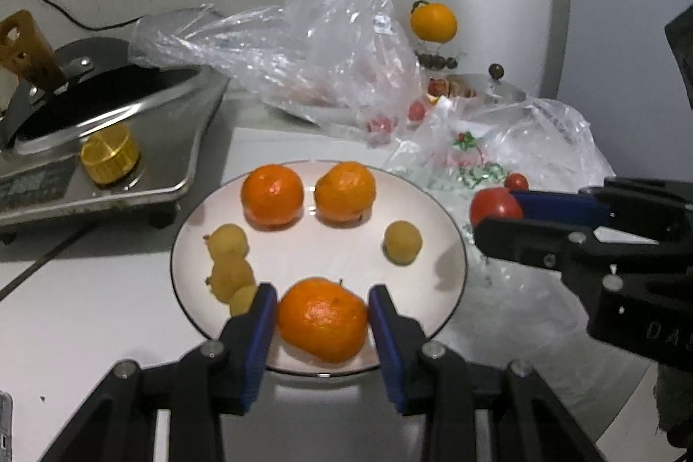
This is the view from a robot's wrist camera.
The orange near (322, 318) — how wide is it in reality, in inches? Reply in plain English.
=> The orange near (322, 318) measures 1.5 inches across.
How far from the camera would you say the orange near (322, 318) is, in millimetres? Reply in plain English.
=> Along the camera's viewing axis, the orange near (322, 318) is 110 millimetres out.
